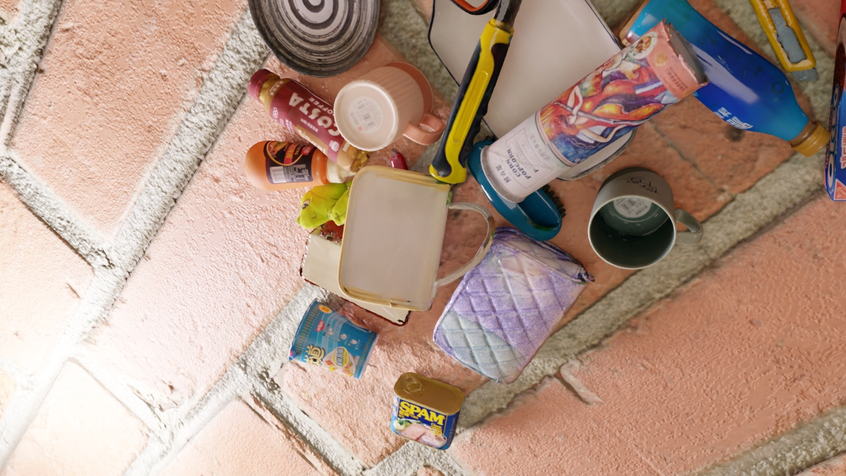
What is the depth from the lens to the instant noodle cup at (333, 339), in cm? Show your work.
Opposite edges: (297, 327), (368, 358)
True size across the line of sight ~ 11.3 cm
Size in the image = sqrt((368 - 297)**2 + (358 - 327)**2) = 77 px
Focal length ~ 610 px
Distance = focal length * true size / size in the image = 610 * 11.3 / 77 = 89.5 cm
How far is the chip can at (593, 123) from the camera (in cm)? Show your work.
Opposite edges: (486, 178), (691, 48)
True size across the line of sight ~ 23.6 cm
Size in the image = sqrt((691 - 486)**2 + (178 - 48)**2) = 243 px
Distance = focal length * true size / size in the image = 610 * 23.6 / 243 = 59.2 cm
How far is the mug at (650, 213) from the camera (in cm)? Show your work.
Opposite edges: (587, 228), (703, 228)
True size across the line of sight ~ 12.3 cm
Size in the image = 703 - 587 = 116 px
Distance = focal length * true size / size in the image = 610 * 12.3 / 116 = 64.7 cm
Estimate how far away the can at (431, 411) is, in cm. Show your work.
Opposite edges: (393, 399), (458, 420)
True size across the line of sight ~ 10.1 cm
Size in the image = sqrt((458 - 393)**2 + (420 - 399)**2) = 68 px
Distance = focal length * true size / size in the image = 610 * 10.1 / 68 = 90.6 cm
